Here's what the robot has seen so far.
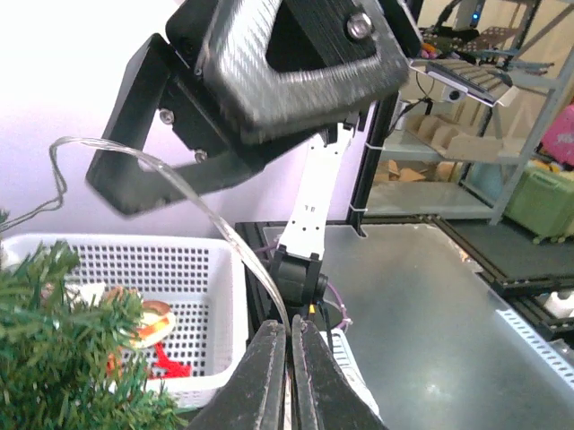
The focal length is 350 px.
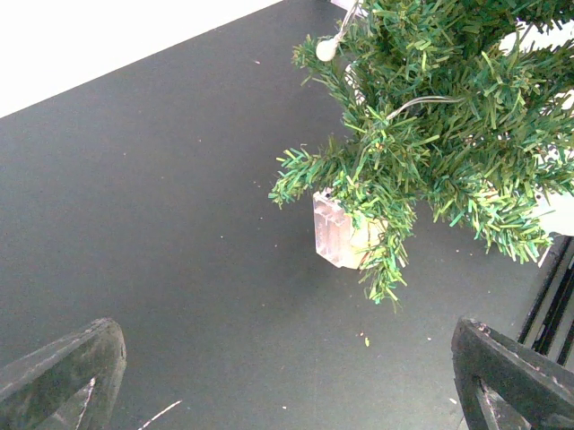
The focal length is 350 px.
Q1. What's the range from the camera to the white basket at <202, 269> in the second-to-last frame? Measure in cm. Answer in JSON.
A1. {"estimate_cm": 58.4}

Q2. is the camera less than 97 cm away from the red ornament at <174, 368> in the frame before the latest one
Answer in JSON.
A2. {"estimate": true}

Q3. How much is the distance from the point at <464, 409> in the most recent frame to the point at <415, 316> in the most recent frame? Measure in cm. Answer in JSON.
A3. {"estimate_cm": 33.1}

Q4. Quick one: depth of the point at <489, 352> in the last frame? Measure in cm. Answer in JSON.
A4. {"estimate_cm": 7.7}

